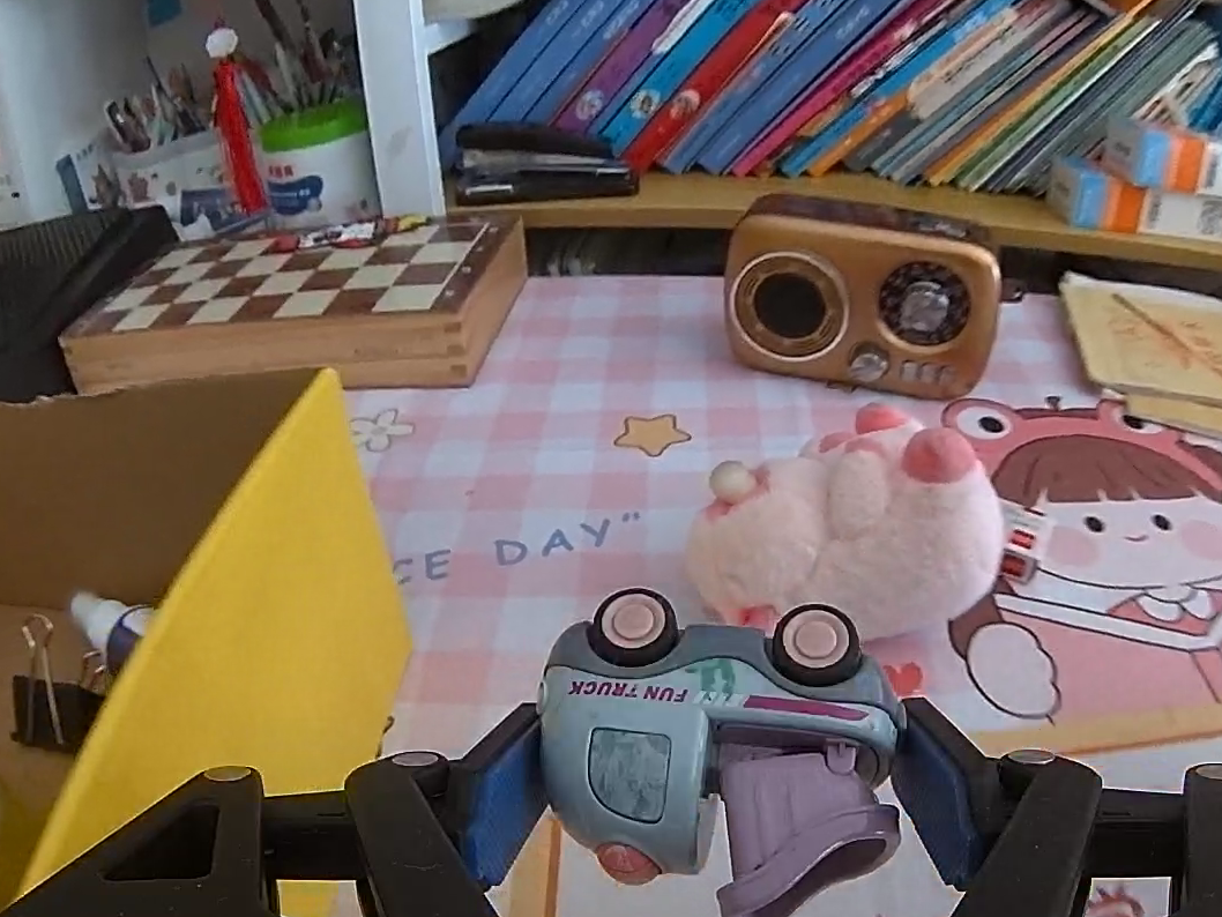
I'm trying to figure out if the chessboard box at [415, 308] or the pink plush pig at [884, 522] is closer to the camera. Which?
The pink plush pig

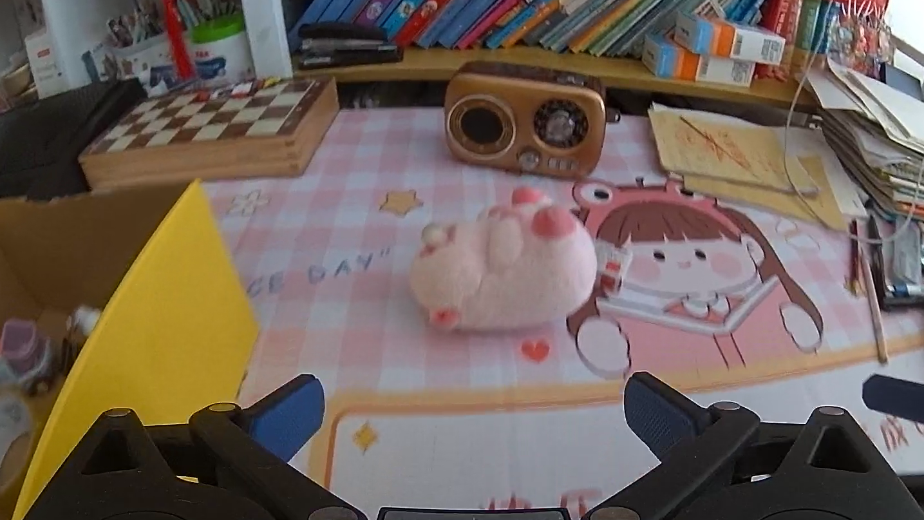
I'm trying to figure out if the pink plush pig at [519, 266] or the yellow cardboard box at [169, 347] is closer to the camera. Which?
The yellow cardboard box

